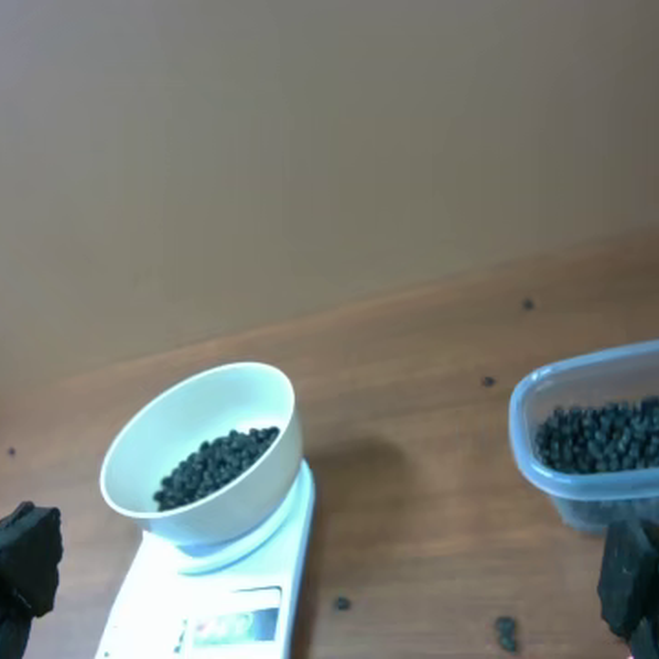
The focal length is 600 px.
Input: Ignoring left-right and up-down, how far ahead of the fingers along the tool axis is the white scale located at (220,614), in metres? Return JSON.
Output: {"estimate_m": 0.23}
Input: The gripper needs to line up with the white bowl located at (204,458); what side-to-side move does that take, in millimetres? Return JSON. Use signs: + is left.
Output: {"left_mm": 112}
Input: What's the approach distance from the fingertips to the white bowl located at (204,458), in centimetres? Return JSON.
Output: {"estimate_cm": 34}
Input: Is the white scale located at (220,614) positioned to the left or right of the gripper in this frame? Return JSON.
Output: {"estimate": "left"}
